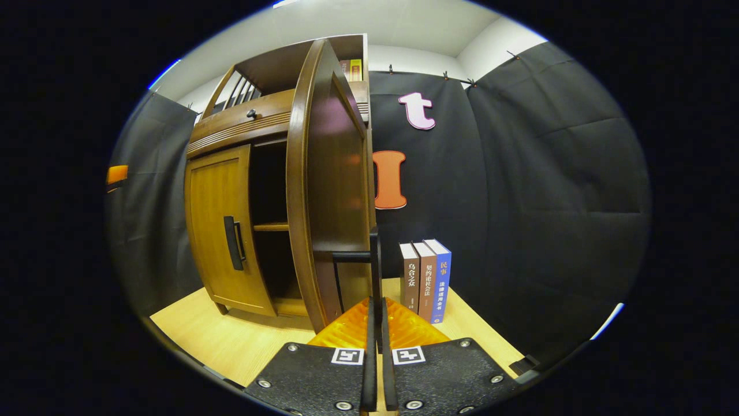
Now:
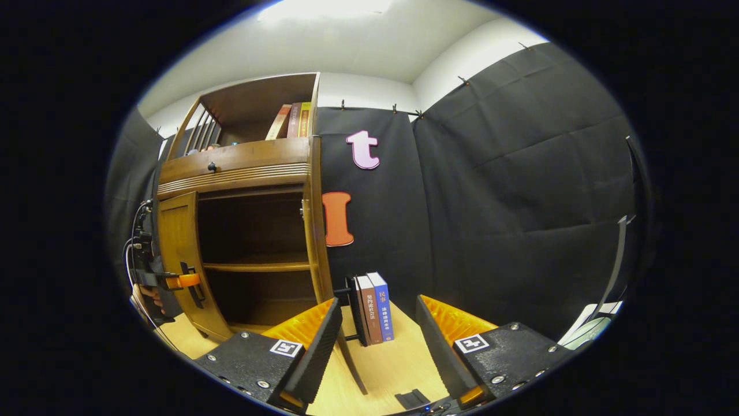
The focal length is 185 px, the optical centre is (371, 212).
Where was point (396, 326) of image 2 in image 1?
[447, 306]
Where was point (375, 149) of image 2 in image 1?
[430, 111]
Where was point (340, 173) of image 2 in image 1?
[392, 132]
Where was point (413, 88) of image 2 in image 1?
[459, 61]
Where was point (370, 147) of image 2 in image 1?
[425, 108]
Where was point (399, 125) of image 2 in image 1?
[452, 91]
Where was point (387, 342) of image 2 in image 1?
[434, 323]
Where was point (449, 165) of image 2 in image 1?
[509, 133]
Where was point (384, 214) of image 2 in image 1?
[441, 179]
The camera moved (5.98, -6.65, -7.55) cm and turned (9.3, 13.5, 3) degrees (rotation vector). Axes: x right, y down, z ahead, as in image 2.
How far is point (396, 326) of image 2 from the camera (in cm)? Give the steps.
Match in image 1: (447, 306)
Lens distortion: too large to triangulate
Depth ≈ 62.0 cm
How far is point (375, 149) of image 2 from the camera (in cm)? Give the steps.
Match in image 1: (430, 111)
Lens distortion: too large to triangulate
Depth ≈ 113.5 cm
